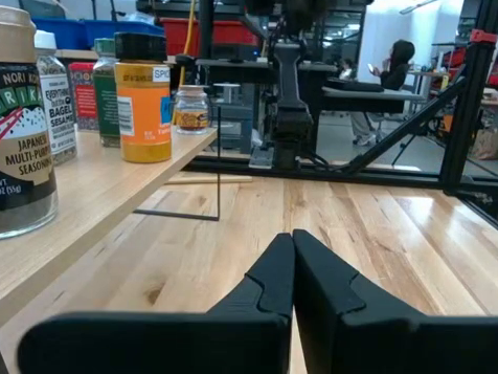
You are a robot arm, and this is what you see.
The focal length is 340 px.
In this photo, is the green-lidded jar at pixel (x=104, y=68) on the left or the right side of the gripper?
Answer:
left
If the gripper has to get away from the green-lidded jar, which way should it move vertically in the image, down or up?
Answer:
down
